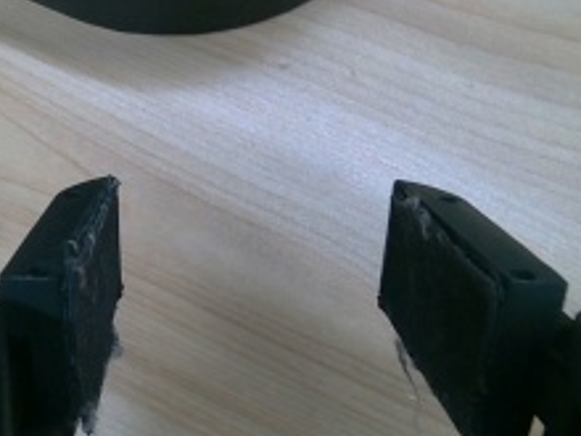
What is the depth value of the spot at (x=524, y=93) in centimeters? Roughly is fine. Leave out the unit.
17
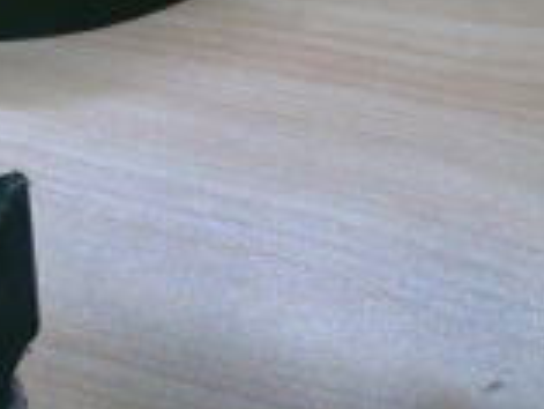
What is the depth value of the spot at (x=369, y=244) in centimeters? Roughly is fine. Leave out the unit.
13
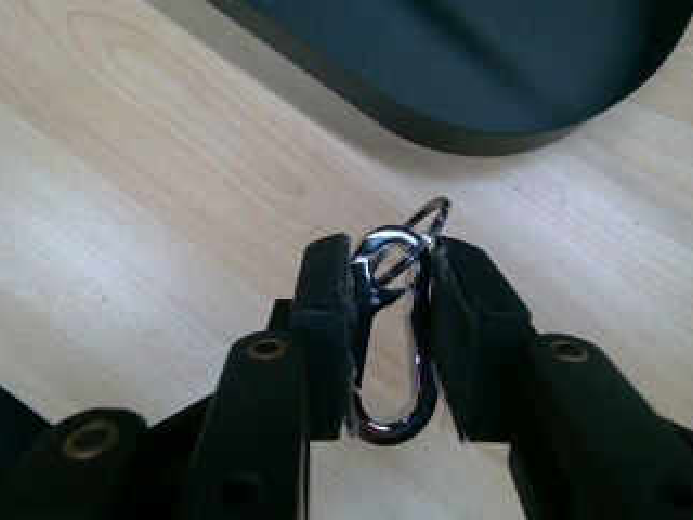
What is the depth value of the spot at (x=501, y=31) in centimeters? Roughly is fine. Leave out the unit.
20
